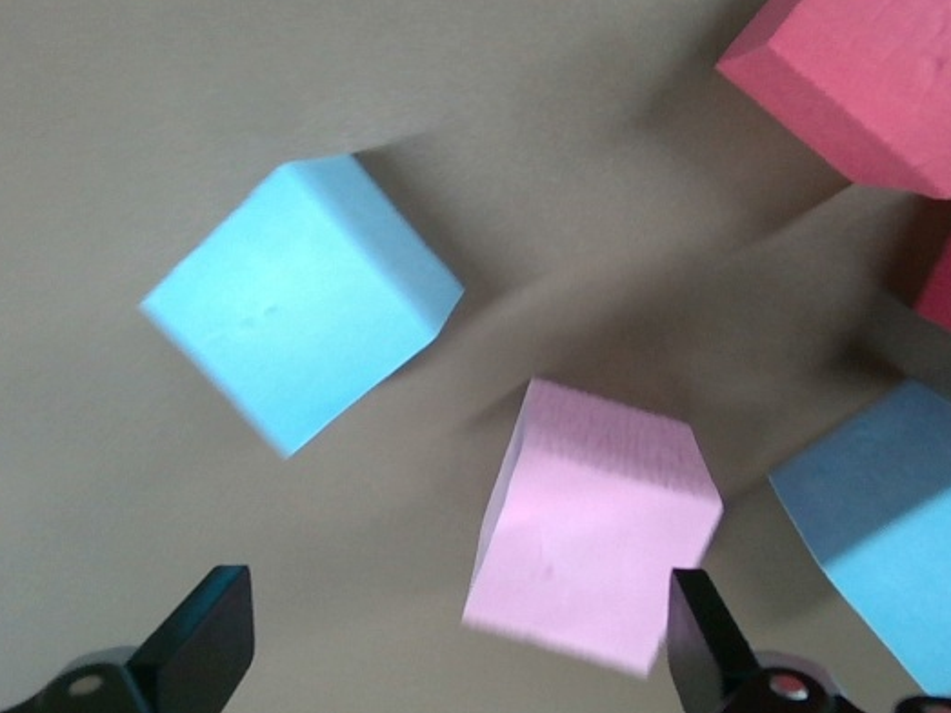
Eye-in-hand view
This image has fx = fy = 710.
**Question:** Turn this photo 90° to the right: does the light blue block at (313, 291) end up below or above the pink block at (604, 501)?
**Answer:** above

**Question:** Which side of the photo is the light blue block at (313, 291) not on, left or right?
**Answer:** right

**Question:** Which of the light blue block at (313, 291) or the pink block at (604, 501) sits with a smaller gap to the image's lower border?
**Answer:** the pink block

